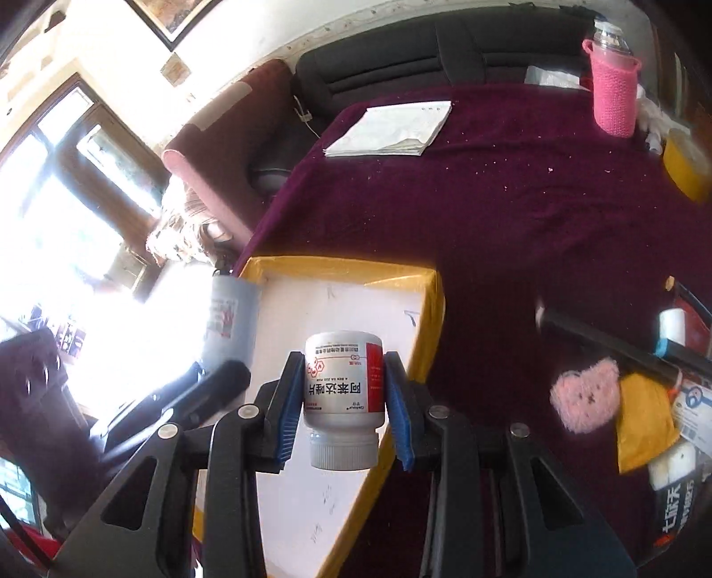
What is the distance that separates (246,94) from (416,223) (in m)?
1.35

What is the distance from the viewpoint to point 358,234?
0.31 m

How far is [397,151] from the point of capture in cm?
35.9

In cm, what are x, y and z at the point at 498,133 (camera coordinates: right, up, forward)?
(21.8, 22.3, 29.2)

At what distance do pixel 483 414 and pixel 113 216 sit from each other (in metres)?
3.08

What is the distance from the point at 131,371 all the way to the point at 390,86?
9.275 feet

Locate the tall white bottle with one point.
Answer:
(232, 320)

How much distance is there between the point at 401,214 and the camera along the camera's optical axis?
297 millimetres

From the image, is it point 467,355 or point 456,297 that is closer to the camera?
point 467,355

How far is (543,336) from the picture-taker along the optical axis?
17.0 cm

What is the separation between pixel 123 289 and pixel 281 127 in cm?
234.9

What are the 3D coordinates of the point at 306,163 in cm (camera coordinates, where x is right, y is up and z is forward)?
(-6.4, 22.6, 44.3)

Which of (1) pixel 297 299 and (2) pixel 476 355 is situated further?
(1) pixel 297 299

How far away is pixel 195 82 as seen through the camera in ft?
4.74

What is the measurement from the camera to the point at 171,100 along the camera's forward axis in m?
1.61

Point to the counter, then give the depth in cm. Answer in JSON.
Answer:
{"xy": [512, 231], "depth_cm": 22.3}

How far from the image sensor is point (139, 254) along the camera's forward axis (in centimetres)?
224.3

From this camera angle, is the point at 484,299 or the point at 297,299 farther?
the point at 297,299

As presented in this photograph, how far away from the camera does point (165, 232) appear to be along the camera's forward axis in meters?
1.75
